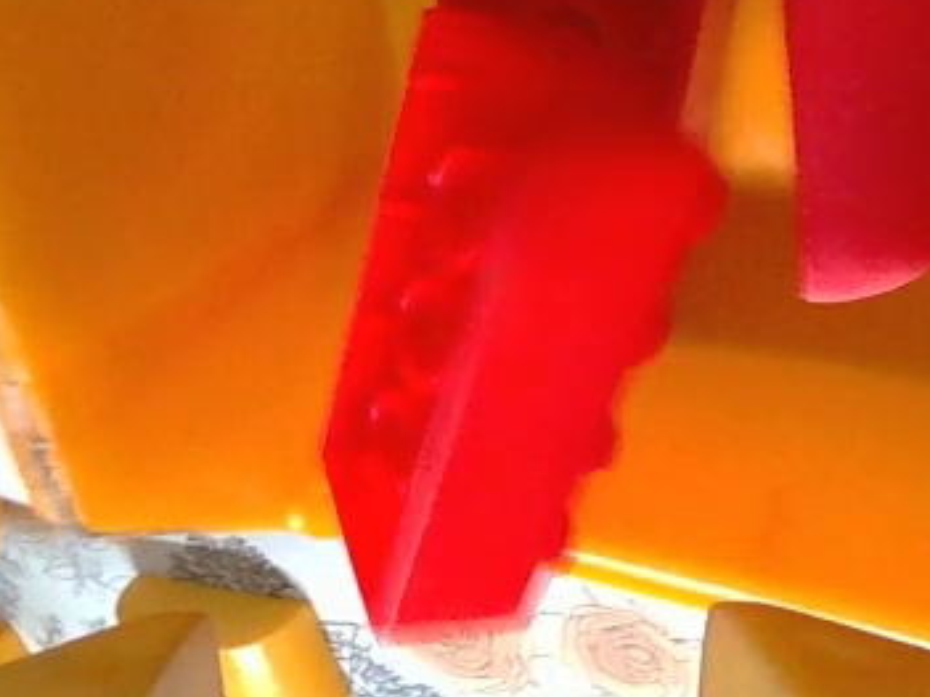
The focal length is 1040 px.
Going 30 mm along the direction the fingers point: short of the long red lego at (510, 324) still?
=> no
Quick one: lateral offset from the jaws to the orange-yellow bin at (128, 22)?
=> The side offset from the fingertips to the orange-yellow bin at (128, 22) works out to 36 mm left.
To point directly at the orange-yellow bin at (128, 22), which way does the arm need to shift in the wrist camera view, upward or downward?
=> For the fingers to point right at the orange-yellow bin at (128, 22), the wrist-cam view says move up.
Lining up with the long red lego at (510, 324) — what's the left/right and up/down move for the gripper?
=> Before approaching the long red lego at (510, 324), the arm must first move 4 mm right and 26 mm up.
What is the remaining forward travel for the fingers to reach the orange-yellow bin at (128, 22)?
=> The forward offset of the orange-yellow bin at (128, 22) from the gripper's fingertips along the gripper's axis is 44 mm.
